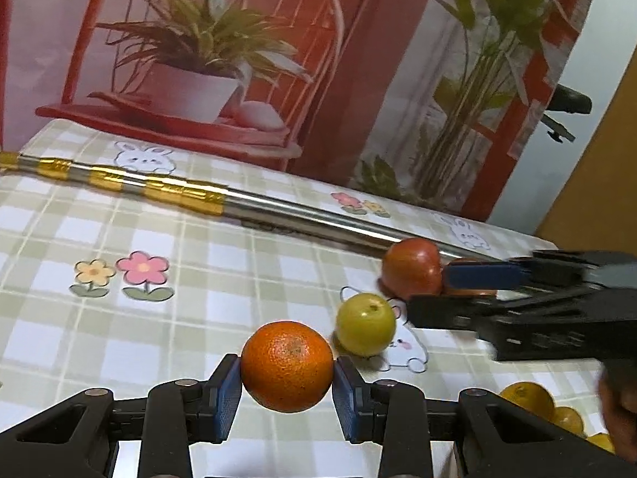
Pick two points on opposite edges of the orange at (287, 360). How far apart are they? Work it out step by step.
True size ≈ 3.2 cm
Endpoints: (287, 320), (287, 413)
Size in pixels = 413 - 320 = 93 px
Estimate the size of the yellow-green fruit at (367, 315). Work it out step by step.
True size ≈ 4.7 cm
Endpoints: (357, 356), (373, 293)
Size in pixels = √((373 - 357)² + (356 - 293)²) = 65 px
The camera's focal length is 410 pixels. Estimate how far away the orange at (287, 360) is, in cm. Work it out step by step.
Depth = focal length × true size / size in pixels = 410 × 3.2 / 93 = 14.1 cm
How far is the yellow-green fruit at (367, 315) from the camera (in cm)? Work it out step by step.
Depth = focal length × true size / size in pixels = 410 × 4.7 / 65 = 29.6 cm
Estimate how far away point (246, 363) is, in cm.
13.5
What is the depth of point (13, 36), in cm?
45.4
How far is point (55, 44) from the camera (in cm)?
48.7
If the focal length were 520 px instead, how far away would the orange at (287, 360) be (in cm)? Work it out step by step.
Depth = focal length × true size / size in pixels = 520 × 3.2 / 93 = 17.9 cm
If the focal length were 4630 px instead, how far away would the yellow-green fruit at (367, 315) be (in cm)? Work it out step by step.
Depth = focal length × true size / size in pixels = 4630 × 4.7 / 65 = 334.8 cm
